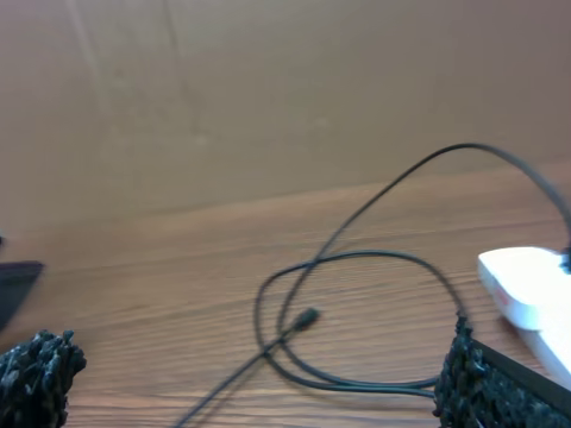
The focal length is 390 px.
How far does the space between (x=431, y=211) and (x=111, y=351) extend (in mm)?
411

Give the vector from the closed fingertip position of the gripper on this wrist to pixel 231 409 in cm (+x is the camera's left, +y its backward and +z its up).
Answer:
(3.5, -19.8, -11.6)

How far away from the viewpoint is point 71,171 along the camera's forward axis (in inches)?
25.25

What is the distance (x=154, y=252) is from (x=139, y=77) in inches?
10.48

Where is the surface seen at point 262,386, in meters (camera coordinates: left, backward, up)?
(0.019, -0.307, -0.138)

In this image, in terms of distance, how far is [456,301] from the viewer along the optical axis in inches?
14.18

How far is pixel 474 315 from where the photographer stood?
0.341 meters

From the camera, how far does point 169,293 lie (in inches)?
17.36

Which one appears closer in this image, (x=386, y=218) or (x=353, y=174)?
(x=386, y=218)

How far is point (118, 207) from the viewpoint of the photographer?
26.23 inches

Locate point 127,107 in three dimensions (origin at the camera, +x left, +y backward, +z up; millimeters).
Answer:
(248, -589, 167)

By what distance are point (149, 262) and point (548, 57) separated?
1.972 feet

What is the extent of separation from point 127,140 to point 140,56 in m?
0.135

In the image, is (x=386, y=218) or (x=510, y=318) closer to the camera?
(x=510, y=318)

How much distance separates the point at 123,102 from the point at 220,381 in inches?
18.07

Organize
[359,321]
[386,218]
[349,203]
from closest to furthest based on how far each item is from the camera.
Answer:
[359,321]
[386,218]
[349,203]

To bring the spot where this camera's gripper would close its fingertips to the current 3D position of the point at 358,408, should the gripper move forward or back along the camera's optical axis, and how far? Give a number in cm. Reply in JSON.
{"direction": "forward", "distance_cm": 18.4}

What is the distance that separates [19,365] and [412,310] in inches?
13.22

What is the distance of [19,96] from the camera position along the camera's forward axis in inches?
23.21

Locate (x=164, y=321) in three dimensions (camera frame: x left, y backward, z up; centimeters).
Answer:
(12.7, -39.6, -11.3)

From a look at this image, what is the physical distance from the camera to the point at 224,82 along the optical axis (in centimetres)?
56.7

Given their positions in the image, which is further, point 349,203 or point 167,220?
point 167,220

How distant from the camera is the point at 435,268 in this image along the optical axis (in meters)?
0.407

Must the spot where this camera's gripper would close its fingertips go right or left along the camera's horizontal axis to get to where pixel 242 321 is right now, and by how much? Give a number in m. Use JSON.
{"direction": "left", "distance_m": 0.037}

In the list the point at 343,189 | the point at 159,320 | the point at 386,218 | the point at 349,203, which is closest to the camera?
the point at 159,320

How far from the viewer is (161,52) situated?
1.815 feet

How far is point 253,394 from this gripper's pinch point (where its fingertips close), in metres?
0.234
